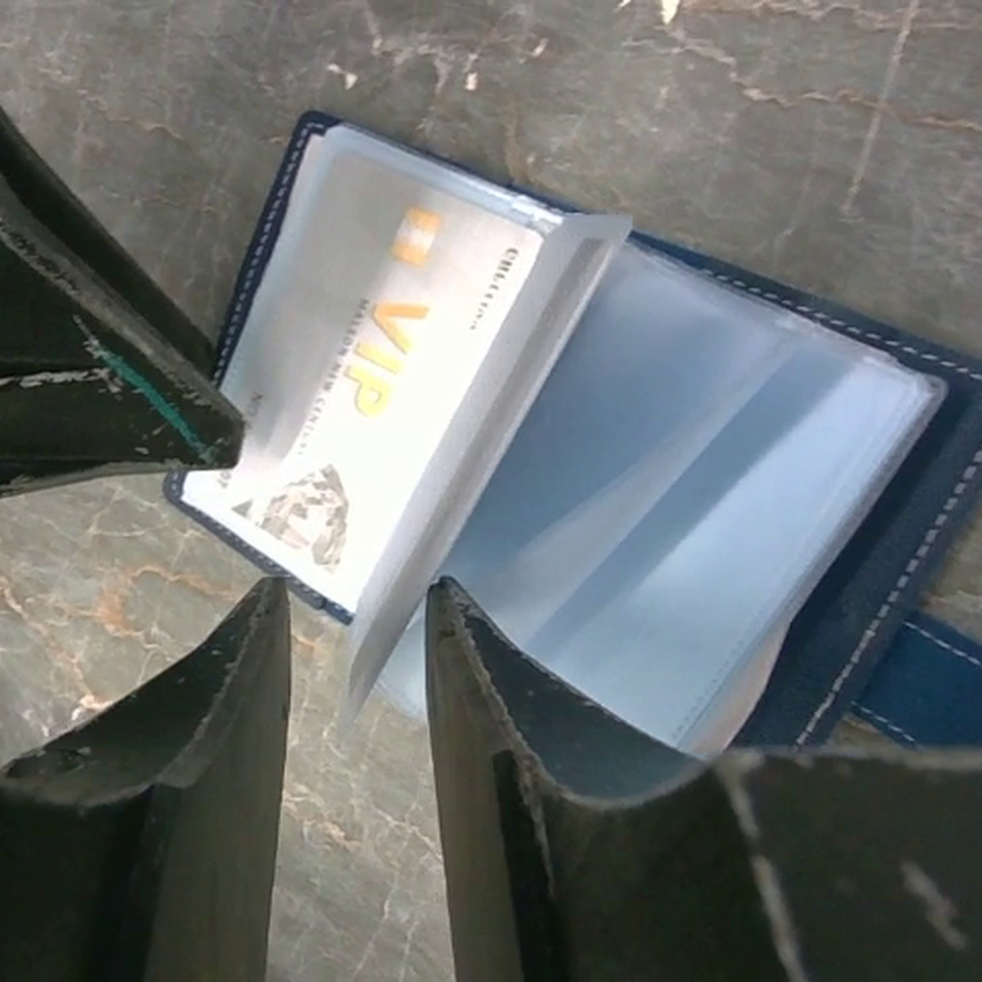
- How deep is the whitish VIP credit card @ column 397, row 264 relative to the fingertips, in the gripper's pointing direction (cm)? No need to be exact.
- 8 cm
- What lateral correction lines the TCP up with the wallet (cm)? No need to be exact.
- Right by 8 cm
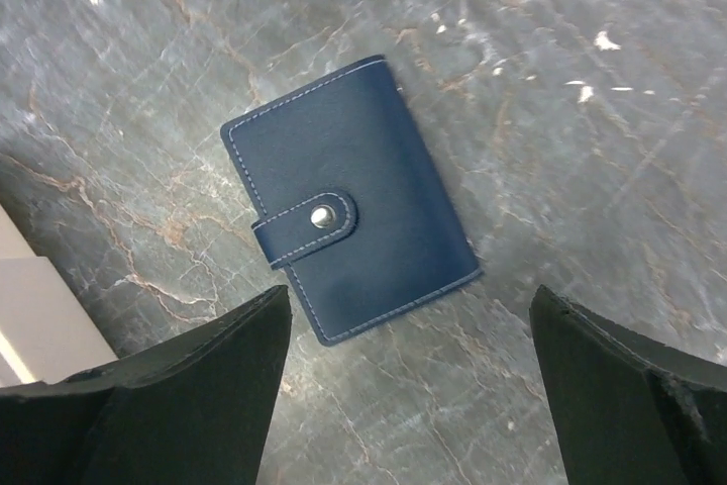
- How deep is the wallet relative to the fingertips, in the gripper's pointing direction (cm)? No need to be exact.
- 4 cm
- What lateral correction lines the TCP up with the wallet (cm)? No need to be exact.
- Left by 2 cm
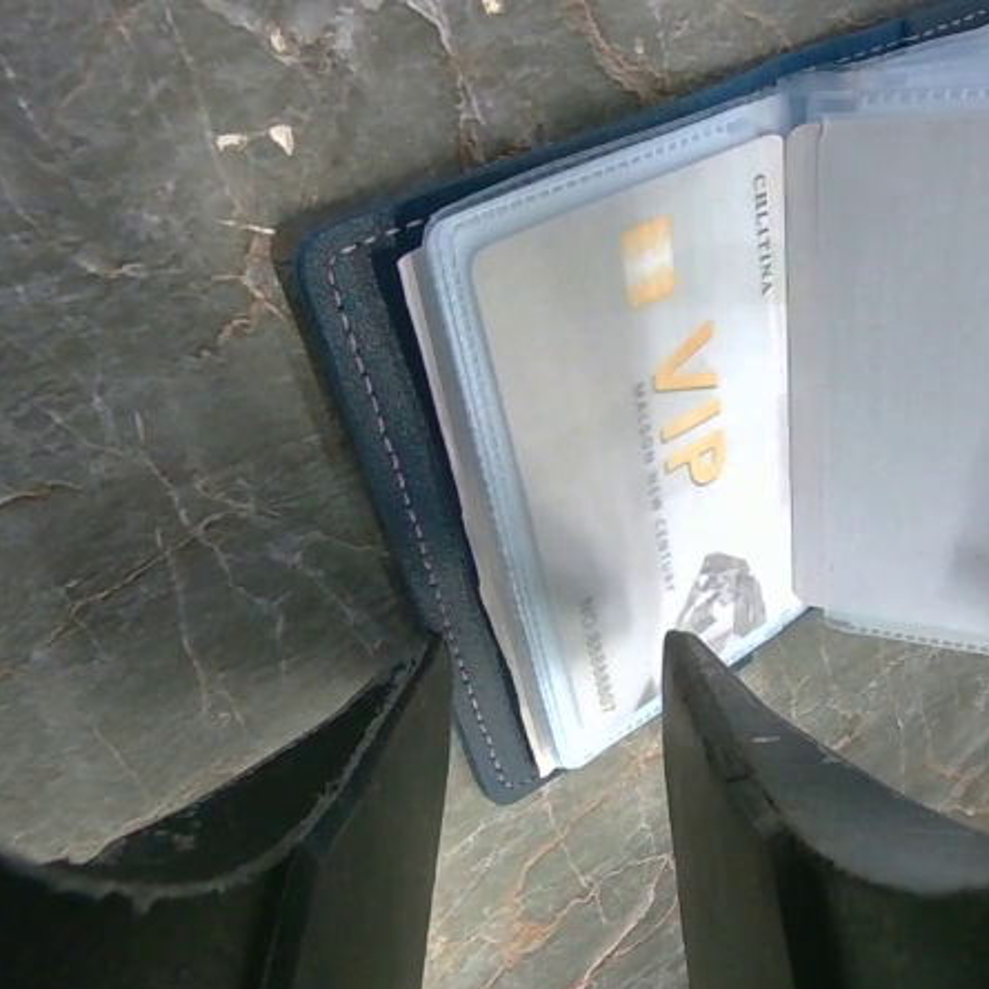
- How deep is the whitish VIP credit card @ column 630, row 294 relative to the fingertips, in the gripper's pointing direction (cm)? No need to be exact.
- 3 cm
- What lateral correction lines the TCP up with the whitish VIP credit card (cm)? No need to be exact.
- Right by 1 cm
